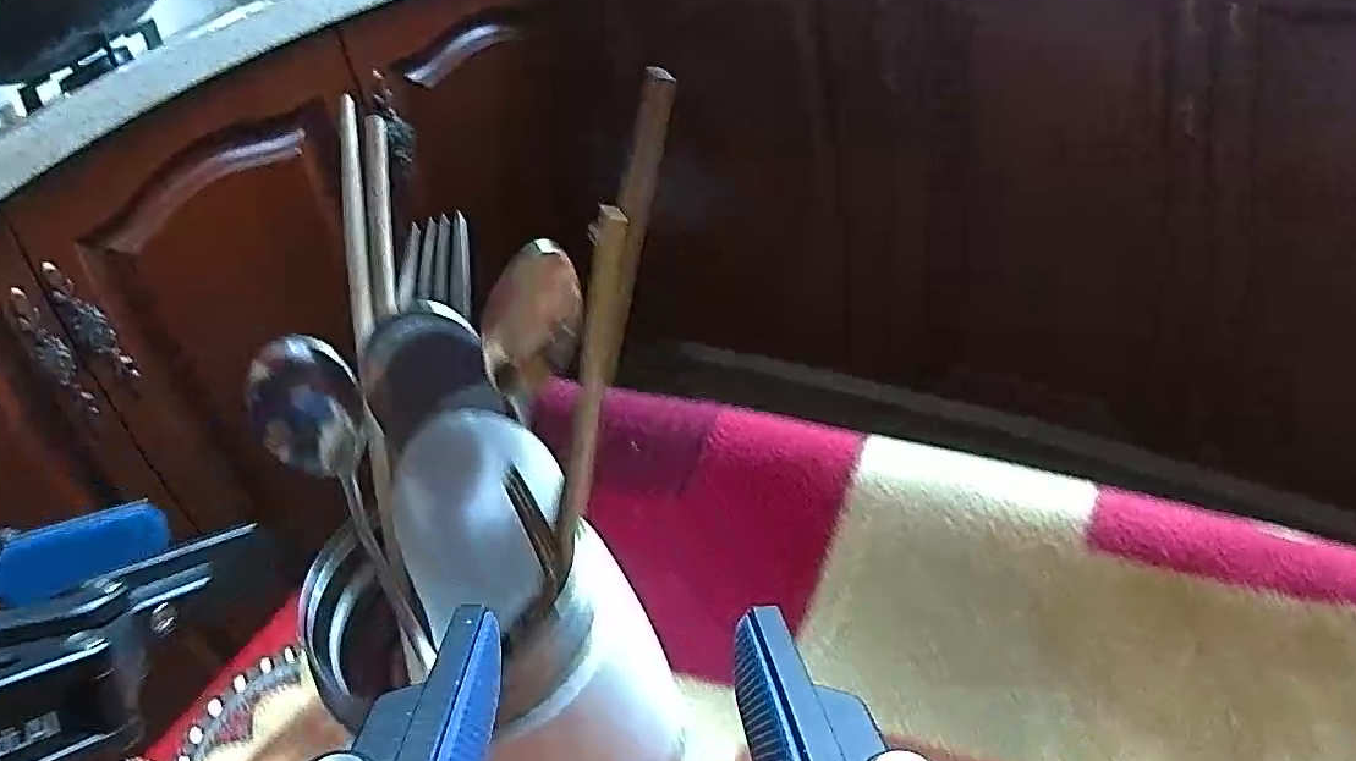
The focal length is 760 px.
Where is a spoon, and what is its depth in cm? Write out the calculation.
Location: (533, 313)
Edge pixels: (532, 241), (532, 392)
Apparent size = 392 − 241 = 151 px
Actual size ≈ 4.1 cm
Depth = focal length × actual size ÷ apparent size = 760 × 4.1 ÷ 151 = 20.6 cm
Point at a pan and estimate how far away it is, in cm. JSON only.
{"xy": [50, 20], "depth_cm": 56.0}
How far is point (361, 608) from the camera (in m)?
0.21
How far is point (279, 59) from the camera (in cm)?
64.7
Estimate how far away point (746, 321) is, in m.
1.19
